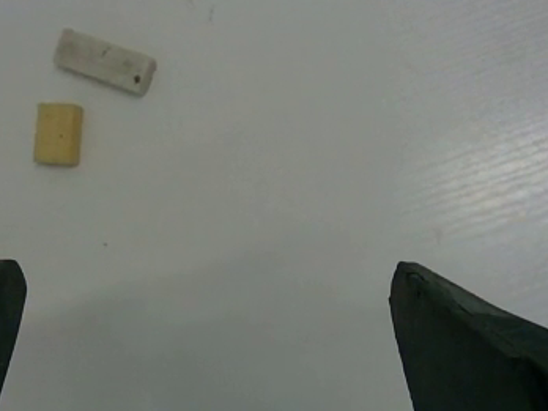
How far to the left or right of where the gripper is pointing is the small beige rectangular block at (60,118)?
Options: left: 8.3 centimetres | right: 8.3 centimetres
left: 8.3 centimetres
How much reach is still needed along the approach axis to get level with the small beige rectangular block at (60,118)?
Options: 9.2 centimetres | 16.0 centimetres | 5.3 centimetres | 27.8 centimetres
16.0 centimetres
